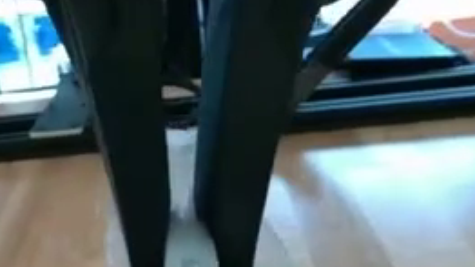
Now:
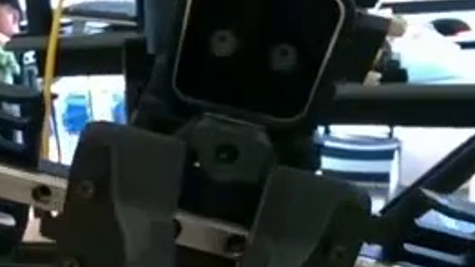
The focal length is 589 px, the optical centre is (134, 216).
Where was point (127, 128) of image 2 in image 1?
moved
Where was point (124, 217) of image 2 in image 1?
moved
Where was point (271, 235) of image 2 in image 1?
moved
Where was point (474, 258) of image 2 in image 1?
moved
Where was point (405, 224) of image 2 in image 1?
moved
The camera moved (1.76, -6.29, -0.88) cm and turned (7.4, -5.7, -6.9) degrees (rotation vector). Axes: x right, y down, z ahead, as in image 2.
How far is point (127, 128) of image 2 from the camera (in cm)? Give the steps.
Same point in image 1: it moved, so can't triangulate
Depth ~ 16.1 cm
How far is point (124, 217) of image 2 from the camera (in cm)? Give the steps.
Same point in image 1: it moved, so can't triangulate
Depth ~ 15.1 cm
